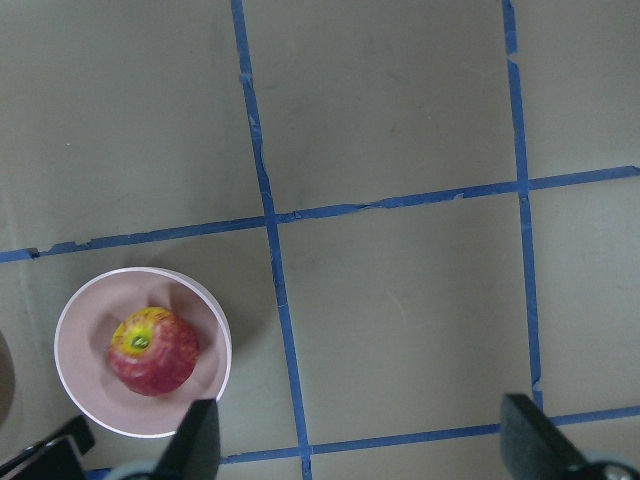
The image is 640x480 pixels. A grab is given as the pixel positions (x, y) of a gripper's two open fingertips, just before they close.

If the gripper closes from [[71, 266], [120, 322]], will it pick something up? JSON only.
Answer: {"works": true}

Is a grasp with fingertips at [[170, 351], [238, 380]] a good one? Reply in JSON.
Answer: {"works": true}

